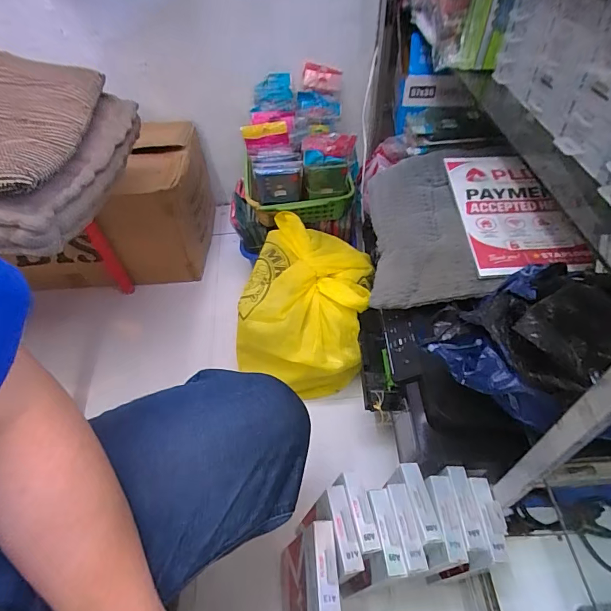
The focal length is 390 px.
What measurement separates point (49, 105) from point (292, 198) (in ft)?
1.568

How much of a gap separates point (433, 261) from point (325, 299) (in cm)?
22.1

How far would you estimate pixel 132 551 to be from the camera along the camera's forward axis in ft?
1.043

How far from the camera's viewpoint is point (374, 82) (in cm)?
104.5

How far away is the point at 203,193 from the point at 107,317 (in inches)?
18.88

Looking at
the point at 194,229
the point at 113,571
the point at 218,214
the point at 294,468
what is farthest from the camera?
the point at 218,214

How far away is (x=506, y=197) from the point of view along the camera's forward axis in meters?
0.713

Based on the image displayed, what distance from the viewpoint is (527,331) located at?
0.388 metres

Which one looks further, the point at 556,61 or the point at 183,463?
the point at 556,61

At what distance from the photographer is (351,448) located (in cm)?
81.7

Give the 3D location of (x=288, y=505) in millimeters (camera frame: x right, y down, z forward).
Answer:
(-19, 222, 437)

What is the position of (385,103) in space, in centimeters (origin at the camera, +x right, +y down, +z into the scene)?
(22.4, -56.9, 110.6)

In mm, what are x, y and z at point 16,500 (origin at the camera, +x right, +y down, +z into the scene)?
(-205, 138, 279)

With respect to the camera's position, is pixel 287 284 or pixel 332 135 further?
pixel 332 135

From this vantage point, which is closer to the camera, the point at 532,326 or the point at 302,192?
the point at 532,326

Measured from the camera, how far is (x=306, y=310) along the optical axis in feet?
2.494

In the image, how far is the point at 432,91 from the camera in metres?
0.884

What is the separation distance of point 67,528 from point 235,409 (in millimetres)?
168

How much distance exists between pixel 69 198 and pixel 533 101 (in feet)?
2.125

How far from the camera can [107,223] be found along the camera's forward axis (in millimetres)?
939

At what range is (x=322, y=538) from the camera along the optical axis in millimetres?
504

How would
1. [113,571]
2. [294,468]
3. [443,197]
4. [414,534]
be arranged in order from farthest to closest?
[443,197] > [414,534] > [294,468] > [113,571]

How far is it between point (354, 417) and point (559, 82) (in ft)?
2.119
